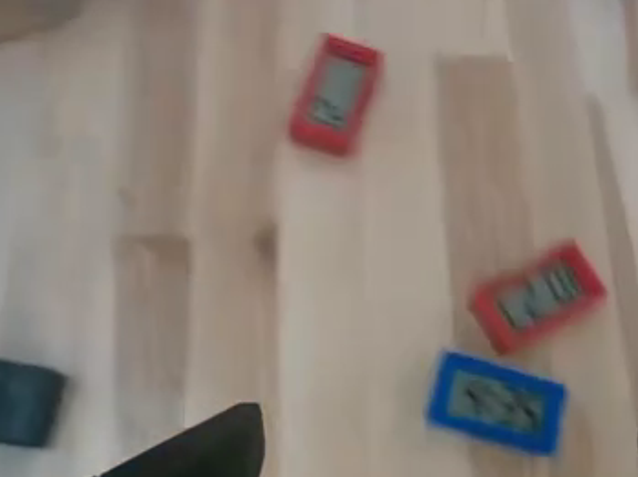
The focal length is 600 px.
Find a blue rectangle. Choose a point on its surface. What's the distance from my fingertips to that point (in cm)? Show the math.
Where the fingertips would meet: at (461, 428), depth ≈ 11.0 cm
Blue rectangle: at (498, 401), depth ≈ 28.6 cm
Ahead = object depth - fingertip depth = 28.6 - 11.0 = 17.6 cm
Right of the fingertips ≈ 3.4 cm
Down from the fingertips ≈ 1.8 cm
Total distance = sqrt(ahead^2 + right^2 + down^2) = sqrt(17.6^2 + 3.4^2 + 1.8^2) = 18.0 cm
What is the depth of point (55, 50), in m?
0.326
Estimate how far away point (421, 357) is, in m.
0.302
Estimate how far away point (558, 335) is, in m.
0.313
